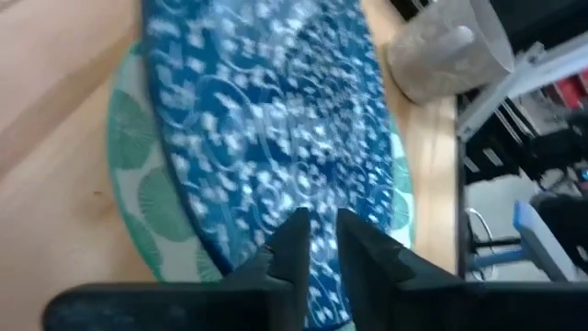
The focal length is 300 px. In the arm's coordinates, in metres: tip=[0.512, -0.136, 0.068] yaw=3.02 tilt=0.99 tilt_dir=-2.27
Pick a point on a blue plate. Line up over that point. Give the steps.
Blue plate: at (266, 83)
Going straight down, the gripper lands at: (238, 244)
Error right in the image ≈ -0.008 m (measured in the arm's xy plane; from this camera angle, the point appears right of the landing spot)
Error up in the image ≈ 0.080 m
Image right, in the arm's axes = (cos(yaw), sin(yaw)) = (cos(3.02), sin(3.02)) = (-0.993, 0.121)
Image up, in the arm's axes = (-sin(yaw), cos(yaw)) = (-0.121, -0.993)
Move = error right * image right + error up * image up = -0.008 * (-0.993, 0.121) + 0.080 * (-0.121, -0.993) = (-0.002, -0.080) m
Goal = tip + move = (0.512, -0.136) + (-0.002, -0.080) = (0.510, -0.216) m
Distance to move = sqrt((-0.002)^2 + (-0.080)^2) = 0.080 m
Already lined up (within 0.02 m)? 0.080 >= 0.02, so no
